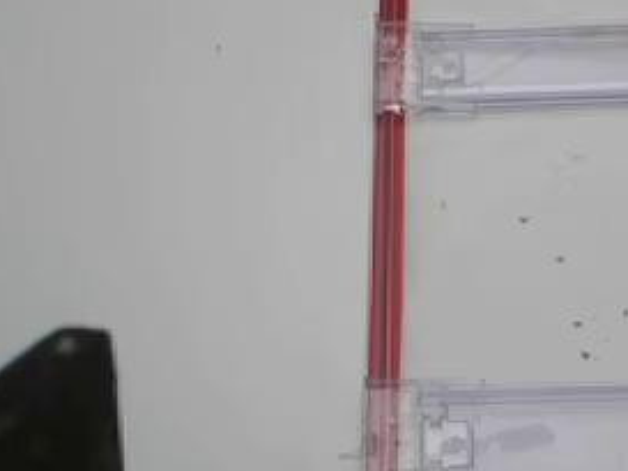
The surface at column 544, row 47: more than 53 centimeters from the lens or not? nope
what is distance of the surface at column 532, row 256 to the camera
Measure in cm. around 36.3 centimeters
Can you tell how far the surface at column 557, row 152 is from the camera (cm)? around 38.0 centimeters
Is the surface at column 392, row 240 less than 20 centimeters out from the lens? nope
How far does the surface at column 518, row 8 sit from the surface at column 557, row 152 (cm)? around 6.6 centimeters
